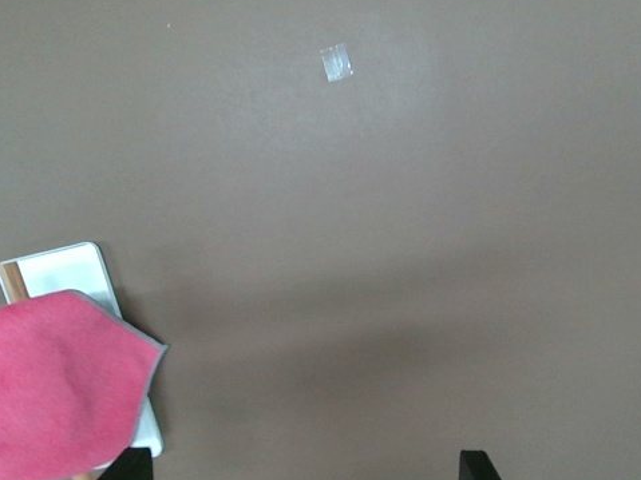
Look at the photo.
**Question:** What's the z-distance of the magenta-red cloth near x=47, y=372 from the camera?
**Answer:** 43.4 centimetres.

**Question:** How far is the magenta-red cloth laterally from where the fingertips are?
**Answer:** 23.8 centimetres to the left to line up with the magenta-red cloth.

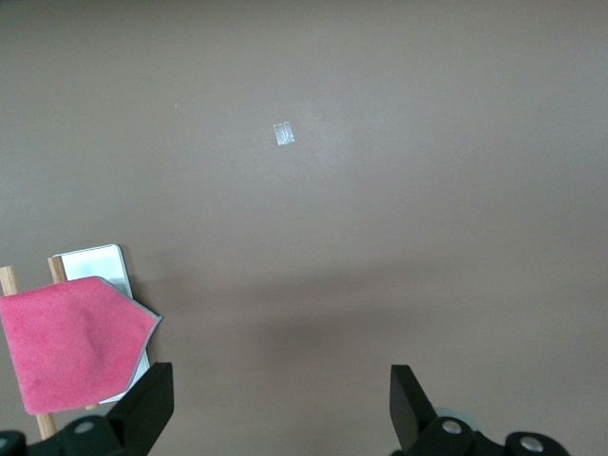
**Question:** What's the z-distance of the magenta-red cloth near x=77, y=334 from the camera?
**Answer:** 45.7 centimetres.

**Question:** How far is the magenta-red cloth laterally from where the fingertips are?
**Answer:** 27.8 centimetres to the left to line up with the magenta-red cloth.

